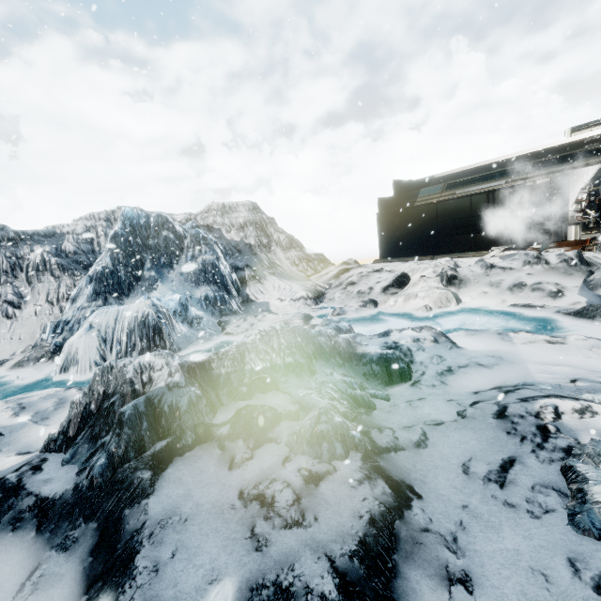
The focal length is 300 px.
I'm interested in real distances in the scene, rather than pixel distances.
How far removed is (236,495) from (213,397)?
1409 millimetres

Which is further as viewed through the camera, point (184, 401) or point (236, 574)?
point (184, 401)

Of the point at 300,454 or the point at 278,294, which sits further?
the point at 278,294

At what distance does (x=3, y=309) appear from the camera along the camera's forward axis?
11.3 metres

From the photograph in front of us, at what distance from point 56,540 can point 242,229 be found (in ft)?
52.1

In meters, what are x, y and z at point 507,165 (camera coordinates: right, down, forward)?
(10.06, -6.54, 14.59)

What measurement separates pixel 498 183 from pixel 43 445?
1705 cm

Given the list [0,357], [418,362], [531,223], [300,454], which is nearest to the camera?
[300,454]

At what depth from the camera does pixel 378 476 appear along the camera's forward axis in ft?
8.58

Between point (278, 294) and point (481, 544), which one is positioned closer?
point (481, 544)

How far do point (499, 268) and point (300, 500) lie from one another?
10276 millimetres

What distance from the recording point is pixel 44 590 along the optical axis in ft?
7.41

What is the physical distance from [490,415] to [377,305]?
7042 mm

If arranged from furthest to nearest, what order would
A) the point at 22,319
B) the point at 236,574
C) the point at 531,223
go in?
the point at 531,223
the point at 22,319
the point at 236,574

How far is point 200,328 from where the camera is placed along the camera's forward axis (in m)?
9.41

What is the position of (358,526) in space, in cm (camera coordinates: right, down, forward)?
(42, 163, 217)

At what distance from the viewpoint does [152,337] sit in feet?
25.5

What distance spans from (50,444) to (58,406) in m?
2.04

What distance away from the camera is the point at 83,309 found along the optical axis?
34.0ft

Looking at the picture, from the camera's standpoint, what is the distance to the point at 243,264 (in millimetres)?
14305

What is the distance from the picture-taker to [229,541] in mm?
2172

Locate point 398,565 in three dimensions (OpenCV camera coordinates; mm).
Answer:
(663, 1791, 2029)

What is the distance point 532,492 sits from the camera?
2.38 metres
